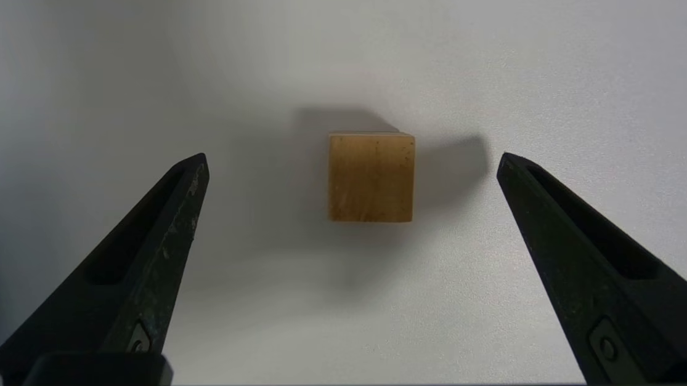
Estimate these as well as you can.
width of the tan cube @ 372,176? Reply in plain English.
The true width of the tan cube @ 372,176 is 25 millimeters.
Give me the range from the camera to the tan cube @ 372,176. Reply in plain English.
The range from the camera to the tan cube @ 372,176 is 118 millimeters.
